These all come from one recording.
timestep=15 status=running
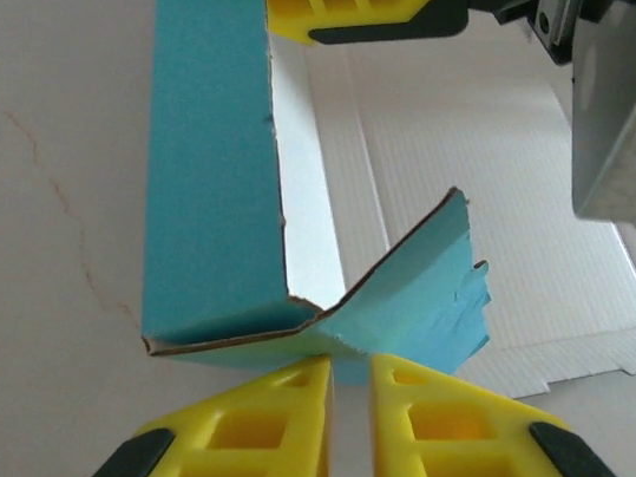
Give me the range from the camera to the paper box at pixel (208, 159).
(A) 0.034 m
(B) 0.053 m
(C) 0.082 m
(C) 0.082 m
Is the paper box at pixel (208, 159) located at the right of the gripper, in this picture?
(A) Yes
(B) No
(B) No
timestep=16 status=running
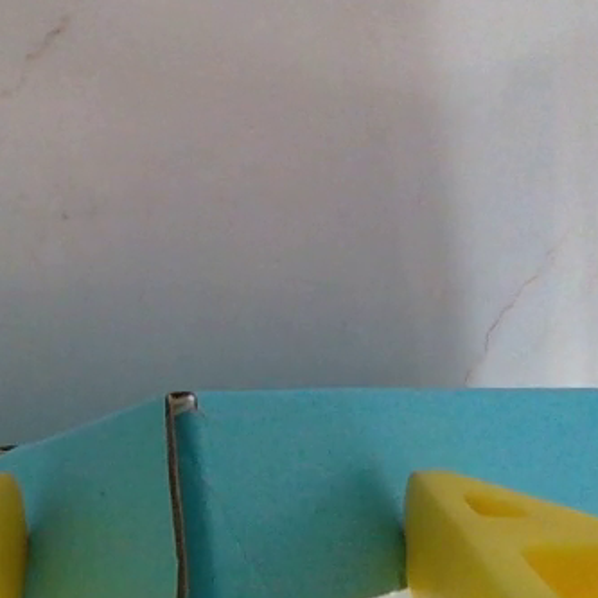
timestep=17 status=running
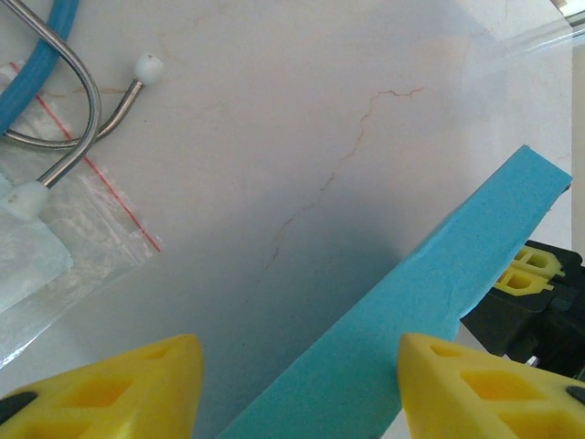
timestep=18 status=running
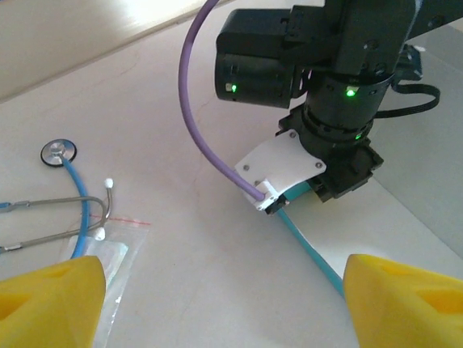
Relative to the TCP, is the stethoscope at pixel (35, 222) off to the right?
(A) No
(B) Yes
(A) No
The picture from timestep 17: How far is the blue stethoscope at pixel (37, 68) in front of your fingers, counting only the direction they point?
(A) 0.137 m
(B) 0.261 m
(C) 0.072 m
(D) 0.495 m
(C) 0.072 m
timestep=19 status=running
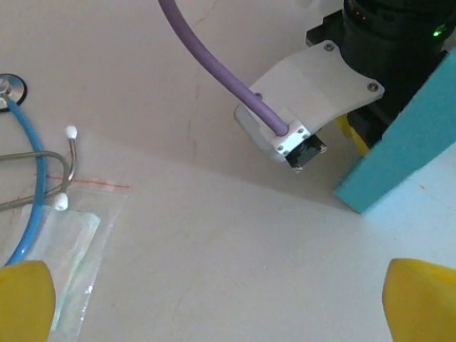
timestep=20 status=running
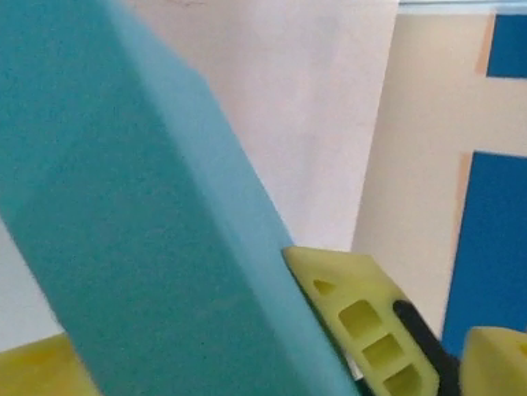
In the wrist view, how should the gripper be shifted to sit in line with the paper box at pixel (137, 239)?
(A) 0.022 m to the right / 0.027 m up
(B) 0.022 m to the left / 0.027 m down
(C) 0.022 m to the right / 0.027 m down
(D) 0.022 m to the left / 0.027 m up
(D) 0.022 m to the left / 0.027 m up
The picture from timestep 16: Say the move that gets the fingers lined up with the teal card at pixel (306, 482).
0.012 m to the right / 0.006 m up
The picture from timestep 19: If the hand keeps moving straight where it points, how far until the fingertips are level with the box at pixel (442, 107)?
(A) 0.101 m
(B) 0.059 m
(A) 0.101 m
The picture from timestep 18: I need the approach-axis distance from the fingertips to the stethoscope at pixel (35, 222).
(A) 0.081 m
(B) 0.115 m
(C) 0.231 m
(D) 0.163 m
(C) 0.231 m
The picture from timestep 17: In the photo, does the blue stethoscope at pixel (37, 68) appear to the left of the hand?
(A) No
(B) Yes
(B) Yes
